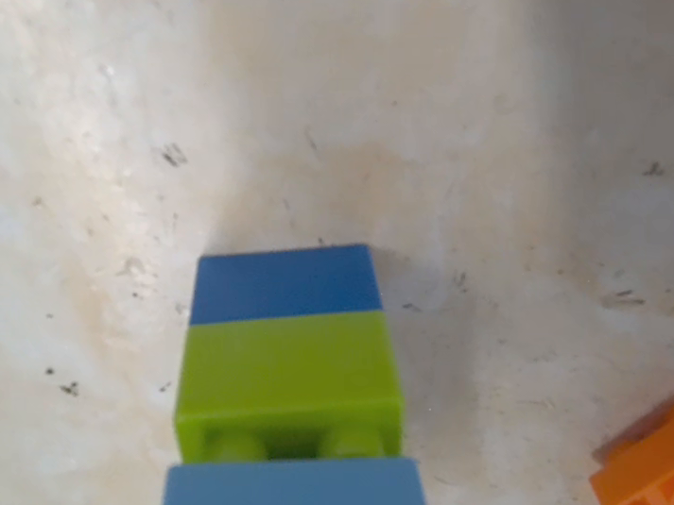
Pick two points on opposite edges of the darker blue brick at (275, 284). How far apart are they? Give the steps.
Actual size: about 3.1 cm
Endpoints: (195, 291), (375, 277)
Apparent size = sqrt((375 - 195)^2 + (291 - 277)^2) = 181 px
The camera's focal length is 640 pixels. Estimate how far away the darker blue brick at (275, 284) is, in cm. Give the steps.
Depth = focal length * actual size / apparent size = 640 * 3.1 / 181 = 11.0 cm
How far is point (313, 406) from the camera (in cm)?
8.7
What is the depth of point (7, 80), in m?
0.10
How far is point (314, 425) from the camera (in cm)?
8.8
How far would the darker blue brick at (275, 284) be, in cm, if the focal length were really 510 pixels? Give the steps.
Depth = focal length * actual size / apparent size = 510 * 3.1 / 181 = 8.7 cm
